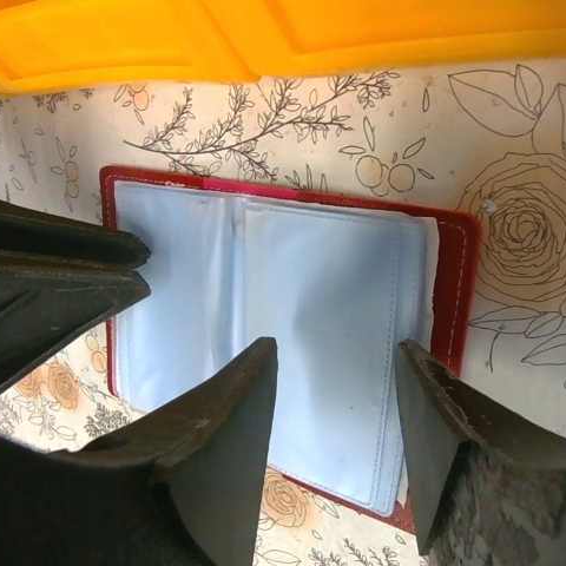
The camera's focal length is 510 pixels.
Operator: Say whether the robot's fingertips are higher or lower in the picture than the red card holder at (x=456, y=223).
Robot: Lower
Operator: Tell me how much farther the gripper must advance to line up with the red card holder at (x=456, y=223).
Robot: 2.2 centimeters
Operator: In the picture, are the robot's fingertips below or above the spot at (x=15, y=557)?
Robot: Above
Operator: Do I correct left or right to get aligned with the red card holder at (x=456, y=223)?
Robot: Right
